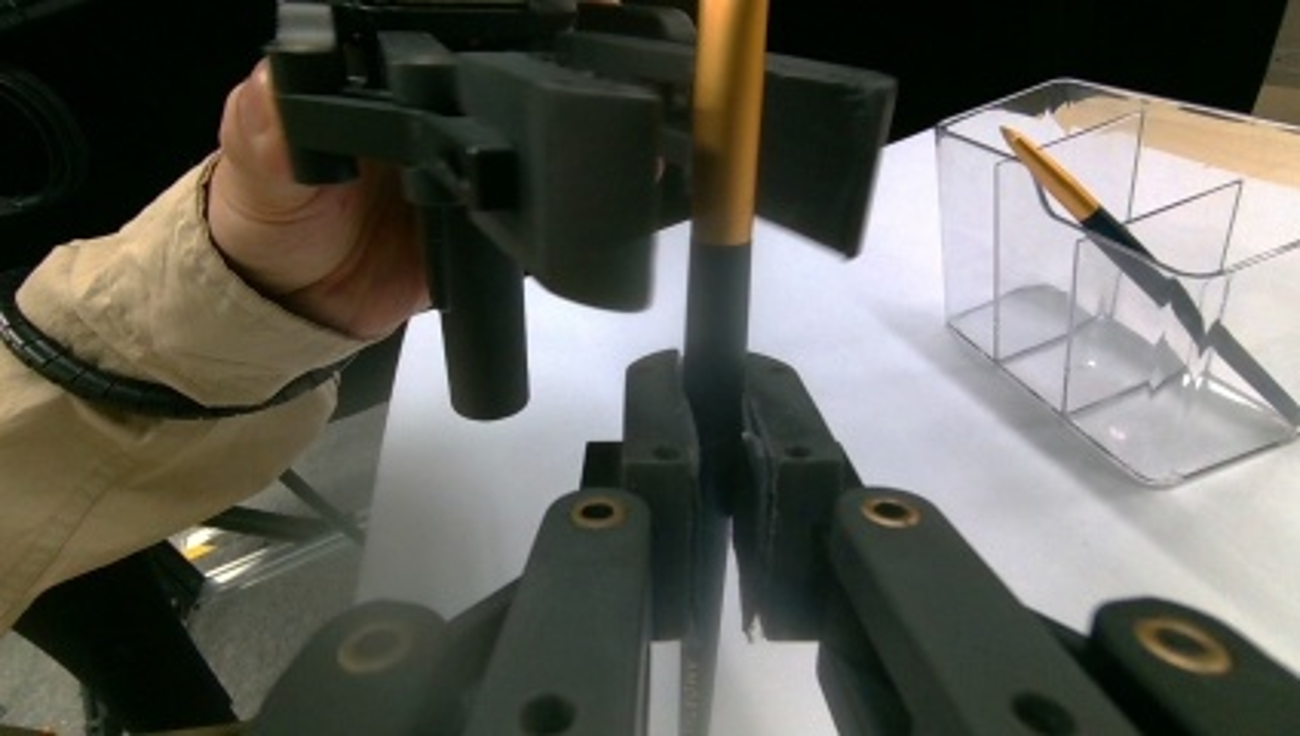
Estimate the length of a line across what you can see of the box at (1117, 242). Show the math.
Physical size ~ 13.8 cm
Edge pixels: (1117, 90), (1117, 461)
Size in pixels = 461 - 90 = 371 px
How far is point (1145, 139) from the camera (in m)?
0.240
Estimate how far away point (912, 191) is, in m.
0.446
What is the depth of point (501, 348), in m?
0.210
